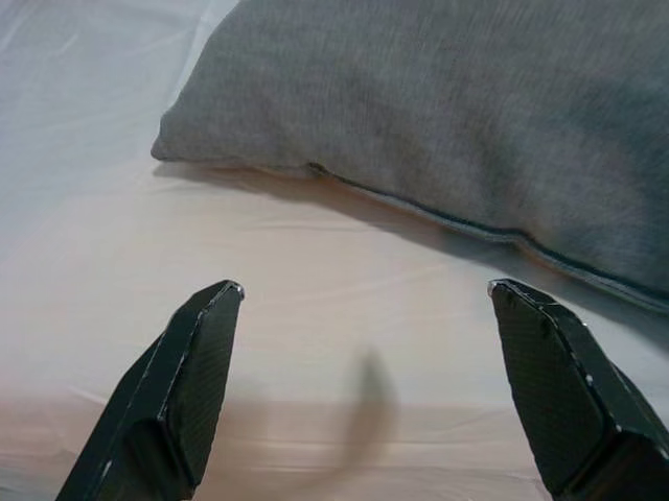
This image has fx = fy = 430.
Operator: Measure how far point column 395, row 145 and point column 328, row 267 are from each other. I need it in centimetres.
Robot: Roughly 7.0 centimetres
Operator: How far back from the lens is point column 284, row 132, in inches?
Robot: Roughly 8.5 inches
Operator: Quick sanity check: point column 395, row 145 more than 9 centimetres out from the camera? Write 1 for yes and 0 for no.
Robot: 1
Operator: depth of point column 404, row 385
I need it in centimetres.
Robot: Roughly 18.8 centimetres
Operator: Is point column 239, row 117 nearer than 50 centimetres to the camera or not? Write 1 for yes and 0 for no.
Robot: 1
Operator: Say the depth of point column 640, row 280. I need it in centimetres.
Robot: Roughly 17.0 centimetres
